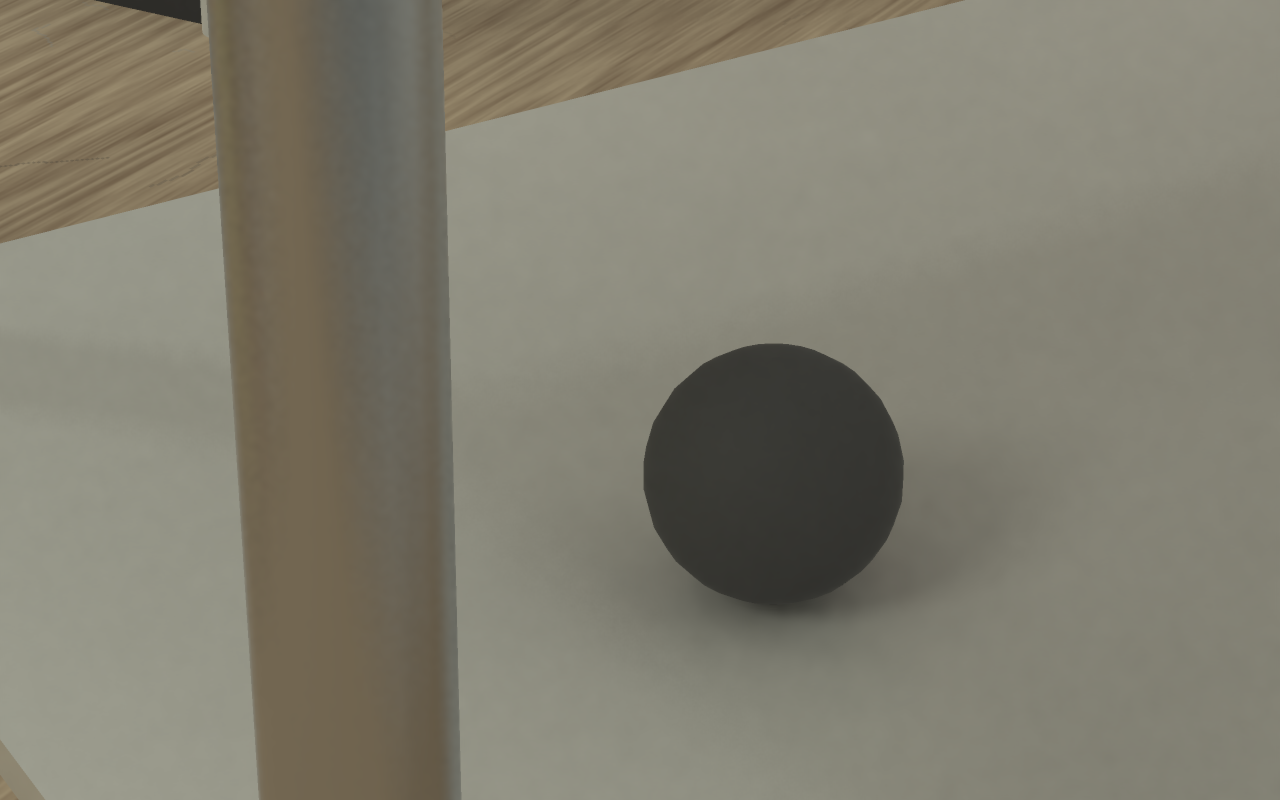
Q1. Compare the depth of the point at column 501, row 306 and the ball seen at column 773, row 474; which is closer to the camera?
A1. The ball seen at column 773, row 474.

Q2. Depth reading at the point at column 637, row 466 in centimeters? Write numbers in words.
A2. Fifty-one centimetres.

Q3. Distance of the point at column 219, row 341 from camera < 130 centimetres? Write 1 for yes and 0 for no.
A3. 1

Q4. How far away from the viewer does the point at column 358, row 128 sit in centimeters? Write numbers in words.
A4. Twenty-eight centimetres.

